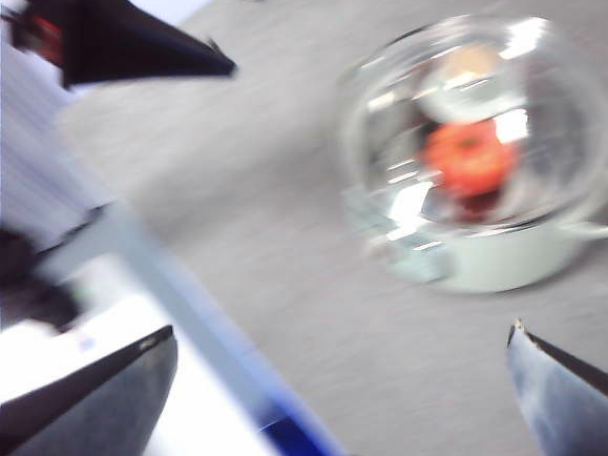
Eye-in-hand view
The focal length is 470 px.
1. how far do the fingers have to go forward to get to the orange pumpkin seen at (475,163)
about 320 millimeters
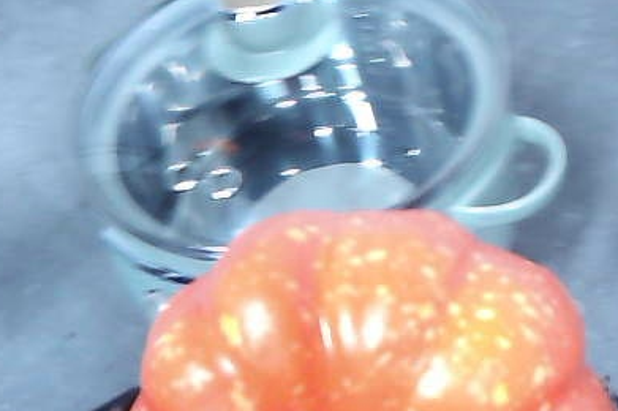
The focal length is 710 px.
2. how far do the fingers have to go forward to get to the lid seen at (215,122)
about 380 millimeters
